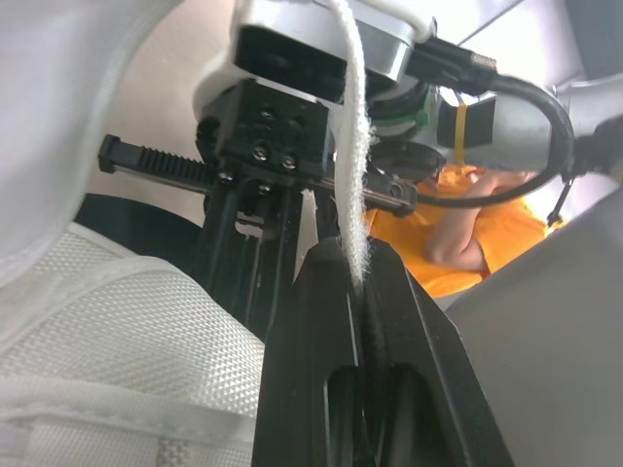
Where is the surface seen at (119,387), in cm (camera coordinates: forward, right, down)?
(7.9, -4.1, 3.3)

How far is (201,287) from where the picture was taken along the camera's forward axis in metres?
0.107

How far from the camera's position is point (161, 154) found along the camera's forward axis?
147mm

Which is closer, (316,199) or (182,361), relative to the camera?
(182,361)

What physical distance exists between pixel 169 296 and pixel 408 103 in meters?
0.203

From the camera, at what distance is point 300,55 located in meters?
0.115

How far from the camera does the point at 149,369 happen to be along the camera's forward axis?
83mm

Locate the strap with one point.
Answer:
(348, 146)

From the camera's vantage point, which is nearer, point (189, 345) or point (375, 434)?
point (375, 434)

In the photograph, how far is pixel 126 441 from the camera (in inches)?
3.01

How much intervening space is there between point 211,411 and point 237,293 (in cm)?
4.7

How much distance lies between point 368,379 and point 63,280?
0.255 ft

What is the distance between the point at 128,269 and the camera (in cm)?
9.6

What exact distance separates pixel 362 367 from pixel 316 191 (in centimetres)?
9.0

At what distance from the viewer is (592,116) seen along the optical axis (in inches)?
10.29

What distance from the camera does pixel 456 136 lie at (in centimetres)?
29.5

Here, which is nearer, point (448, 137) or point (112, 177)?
point (112, 177)

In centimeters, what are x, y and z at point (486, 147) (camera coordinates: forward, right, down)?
(29.0, 13.1, -6.4)
